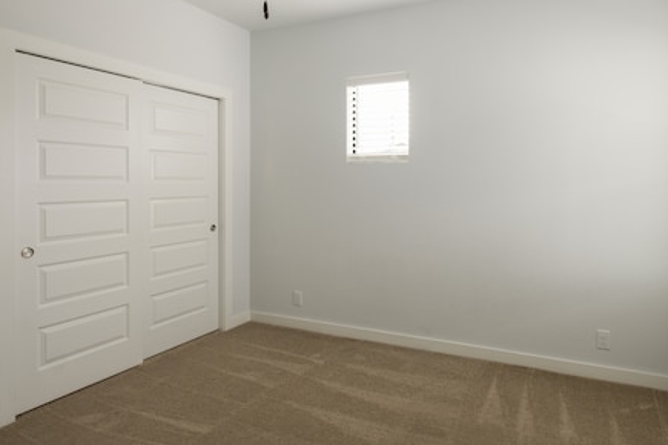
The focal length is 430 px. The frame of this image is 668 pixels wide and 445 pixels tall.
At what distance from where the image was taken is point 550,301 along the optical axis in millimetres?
2934

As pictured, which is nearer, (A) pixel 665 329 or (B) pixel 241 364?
(A) pixel 665 329

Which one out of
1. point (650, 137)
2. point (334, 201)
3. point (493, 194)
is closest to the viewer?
point (650, 137)

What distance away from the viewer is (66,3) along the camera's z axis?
2.78 metres

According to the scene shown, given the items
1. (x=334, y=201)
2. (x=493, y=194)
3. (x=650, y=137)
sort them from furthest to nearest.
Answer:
(x=334, y=201) > (x=493, y=194) > (x=650, y=137)

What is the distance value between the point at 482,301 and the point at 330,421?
4.60 ft

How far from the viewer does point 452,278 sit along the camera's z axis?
10.9ft

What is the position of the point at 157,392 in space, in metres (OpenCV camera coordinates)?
(-1.08, 1.05, 3.00)

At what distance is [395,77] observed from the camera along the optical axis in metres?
3.43

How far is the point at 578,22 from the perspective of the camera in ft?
8.73

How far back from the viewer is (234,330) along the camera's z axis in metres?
4.12

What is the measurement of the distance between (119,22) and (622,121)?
136 inches

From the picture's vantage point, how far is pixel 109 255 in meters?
3.20

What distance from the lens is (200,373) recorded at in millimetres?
3244

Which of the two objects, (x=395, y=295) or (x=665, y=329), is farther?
(x=395, y=295)

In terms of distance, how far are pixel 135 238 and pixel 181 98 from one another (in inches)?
45.5

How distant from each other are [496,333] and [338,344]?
50.2 inches

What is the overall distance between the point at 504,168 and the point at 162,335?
9.51ft

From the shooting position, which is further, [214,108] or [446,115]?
[214,108]

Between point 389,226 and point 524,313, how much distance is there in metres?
1.23

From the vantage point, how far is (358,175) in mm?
3686

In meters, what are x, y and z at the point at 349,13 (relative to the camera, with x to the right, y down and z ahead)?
(0.14, -1.77, 3.54)

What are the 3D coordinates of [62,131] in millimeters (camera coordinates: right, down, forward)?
(-1636, -572, 2856)
